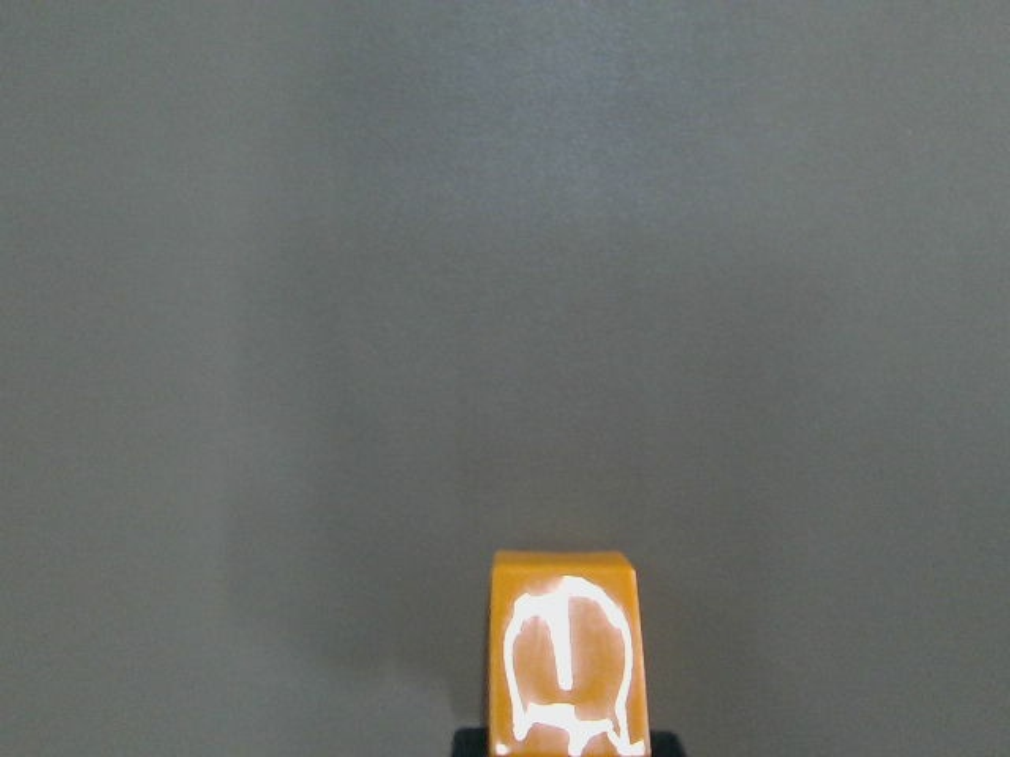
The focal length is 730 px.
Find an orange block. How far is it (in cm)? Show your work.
Position in the image: (565, 671)
Opposite edges: (490, 654), (641, 654)
Size in the image = 641 - 490 = 151 px
True size: about 3.1 cm
Distance = focal length * true size / size in the image = 730 * 3.1 / 151 = 15.0 cm
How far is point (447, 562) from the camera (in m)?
0.186
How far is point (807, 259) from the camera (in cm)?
18.9
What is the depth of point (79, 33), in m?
0.198
